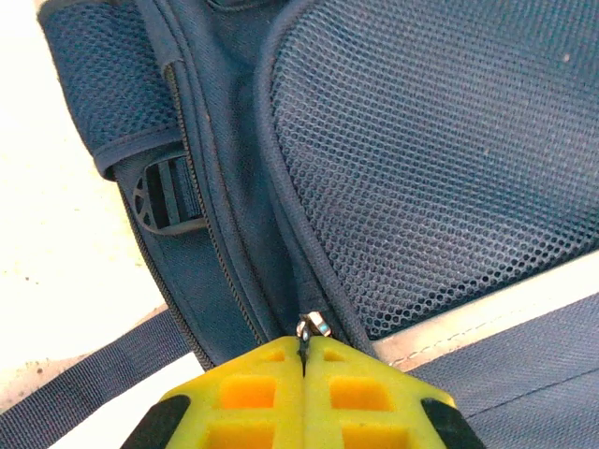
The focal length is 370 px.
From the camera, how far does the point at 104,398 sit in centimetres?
16.8

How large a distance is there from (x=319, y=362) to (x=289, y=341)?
12 mm

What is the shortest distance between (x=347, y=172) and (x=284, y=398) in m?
0.063

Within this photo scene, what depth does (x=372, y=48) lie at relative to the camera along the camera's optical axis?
0.369 ft

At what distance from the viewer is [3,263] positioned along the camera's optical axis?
17.3 cm

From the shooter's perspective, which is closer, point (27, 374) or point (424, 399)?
point (424, 399)

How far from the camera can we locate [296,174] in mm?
102

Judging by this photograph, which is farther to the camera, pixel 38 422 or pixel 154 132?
pixel 38 422

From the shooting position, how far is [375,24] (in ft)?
0.370

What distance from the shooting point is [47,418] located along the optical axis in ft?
0.533

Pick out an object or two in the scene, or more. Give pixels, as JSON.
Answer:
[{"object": "buckle", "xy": [167, 194]}, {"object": "mesh panel", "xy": [440, 159]}]

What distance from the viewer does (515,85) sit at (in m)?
0.111

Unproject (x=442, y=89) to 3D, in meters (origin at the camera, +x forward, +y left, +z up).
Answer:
(0.112, -0.044, 0.042)

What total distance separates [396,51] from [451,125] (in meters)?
0.029

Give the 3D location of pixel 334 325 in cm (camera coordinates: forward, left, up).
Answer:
(9.9, -1.0, -2.8)

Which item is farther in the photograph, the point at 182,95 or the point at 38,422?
the point at 38,422

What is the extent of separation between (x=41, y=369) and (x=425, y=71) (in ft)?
0.673

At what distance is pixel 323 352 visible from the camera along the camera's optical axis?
81mm
